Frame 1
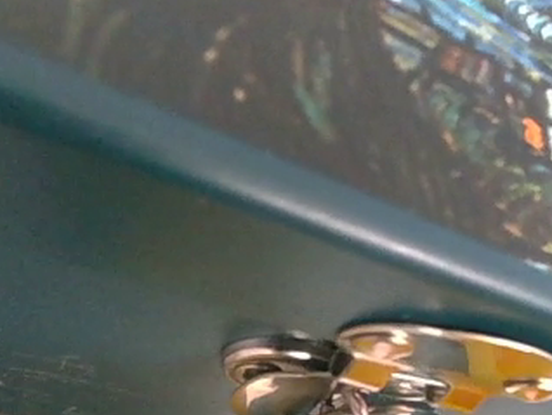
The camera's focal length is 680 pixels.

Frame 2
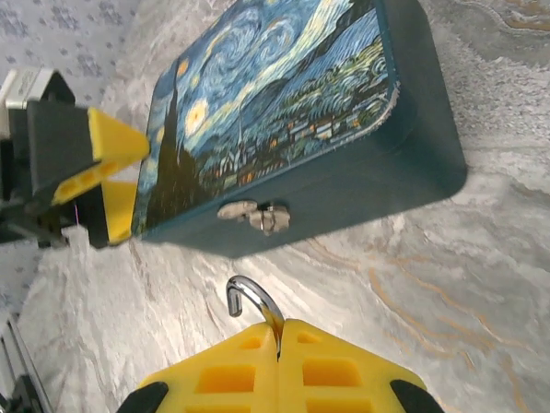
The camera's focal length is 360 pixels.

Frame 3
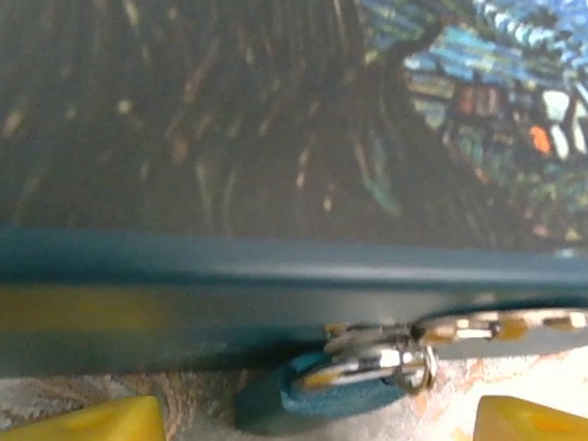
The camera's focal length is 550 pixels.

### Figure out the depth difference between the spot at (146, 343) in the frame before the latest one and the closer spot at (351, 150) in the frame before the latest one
18.4 cm

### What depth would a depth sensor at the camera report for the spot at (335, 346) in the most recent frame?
7.3 cm

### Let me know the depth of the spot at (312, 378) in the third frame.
7.6 cm

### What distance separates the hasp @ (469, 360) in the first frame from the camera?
5.8 cm

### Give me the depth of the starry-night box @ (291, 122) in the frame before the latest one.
14.1 cm

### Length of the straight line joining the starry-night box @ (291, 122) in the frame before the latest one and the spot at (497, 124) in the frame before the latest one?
9.5 cm

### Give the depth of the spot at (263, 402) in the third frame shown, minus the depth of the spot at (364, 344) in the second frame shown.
-8.2 cm

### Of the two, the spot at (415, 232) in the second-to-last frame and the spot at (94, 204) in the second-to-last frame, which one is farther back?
The spot at (94, 204) in the second-to-last frame

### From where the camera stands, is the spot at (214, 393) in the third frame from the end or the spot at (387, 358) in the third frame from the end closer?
The spot at (387, 358) in the third frame from the end

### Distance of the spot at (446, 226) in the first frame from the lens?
5.2 cm

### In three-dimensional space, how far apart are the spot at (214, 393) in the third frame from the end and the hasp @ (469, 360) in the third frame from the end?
3.9 cm

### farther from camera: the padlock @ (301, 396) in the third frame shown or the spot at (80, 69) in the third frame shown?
The padlock @ (301, 396) in the third frame shown

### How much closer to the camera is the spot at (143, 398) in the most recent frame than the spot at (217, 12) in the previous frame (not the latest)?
32.5 cm

